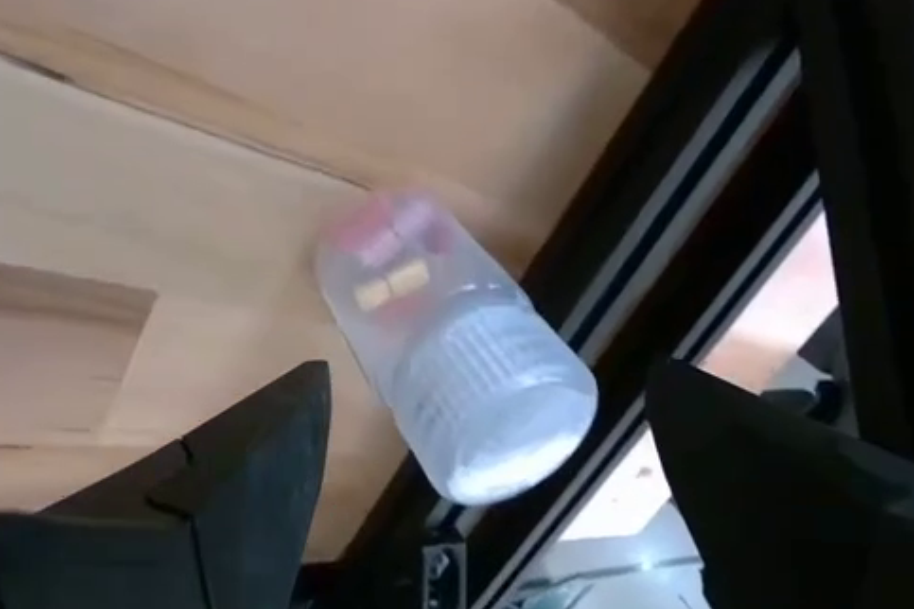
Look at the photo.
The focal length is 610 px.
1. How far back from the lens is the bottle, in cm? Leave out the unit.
10
